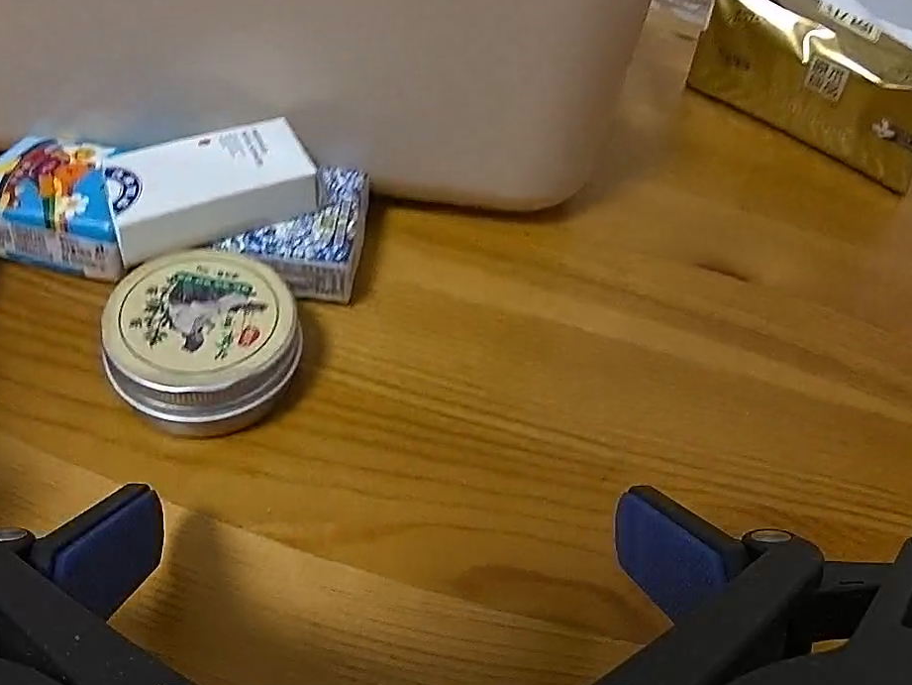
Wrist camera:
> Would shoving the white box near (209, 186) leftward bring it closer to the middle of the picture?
no
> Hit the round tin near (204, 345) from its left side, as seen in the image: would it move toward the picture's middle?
yes
